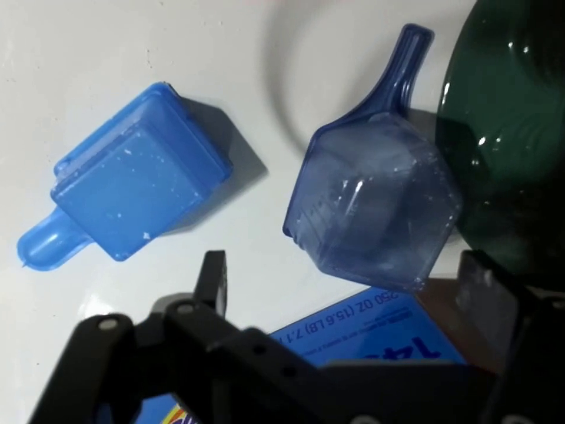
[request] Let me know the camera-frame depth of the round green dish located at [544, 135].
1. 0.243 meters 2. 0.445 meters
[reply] 1.
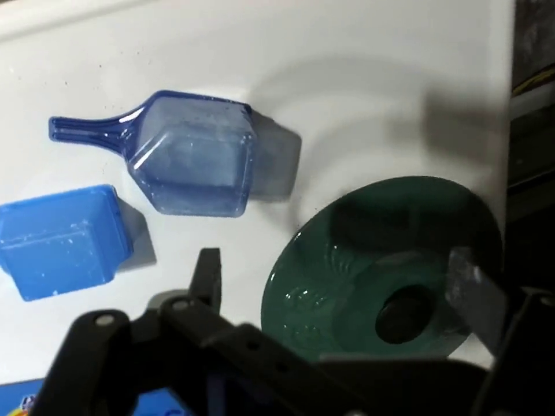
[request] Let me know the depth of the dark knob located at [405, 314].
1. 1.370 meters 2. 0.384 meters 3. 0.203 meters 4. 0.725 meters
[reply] 2.
